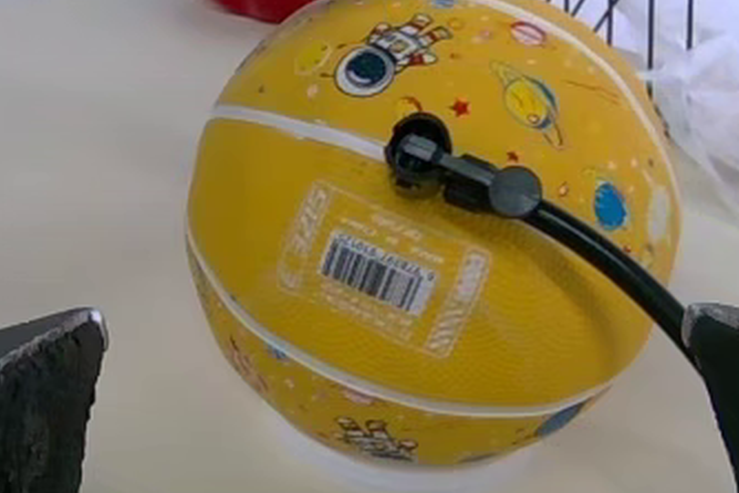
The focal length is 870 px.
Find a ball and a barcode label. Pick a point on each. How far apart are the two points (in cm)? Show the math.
Ball: pixel (417, 332), depth ~ 25.4 cm
Barcode label: pixel (352, 264), depth ~ 25.3 cm
Gap in the image plane ~ 2.7 cm
Depth gap = 25.4 - 25.3 = 0.1 cm
Distance = sqrt(gap in the image plane**2 + depth gap**2) = sqrt(2.7**2 + 0.1**2) = 2.7 cm
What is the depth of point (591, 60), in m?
0.27
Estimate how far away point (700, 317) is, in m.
0.10
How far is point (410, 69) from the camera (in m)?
0.26
